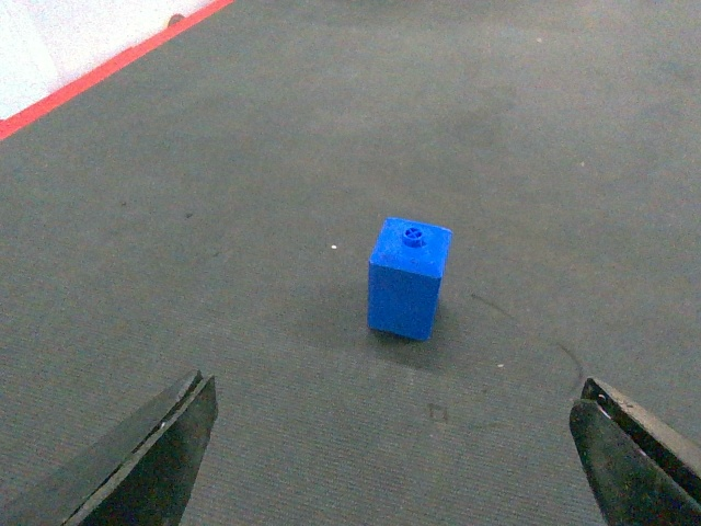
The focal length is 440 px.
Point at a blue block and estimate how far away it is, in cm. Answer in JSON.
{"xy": [410, 254], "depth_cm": 27.7}
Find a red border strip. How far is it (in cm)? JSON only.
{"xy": [81, 84], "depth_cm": 63.4}
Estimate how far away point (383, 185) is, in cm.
44.9
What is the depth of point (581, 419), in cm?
10.0
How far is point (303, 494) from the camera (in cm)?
24.4
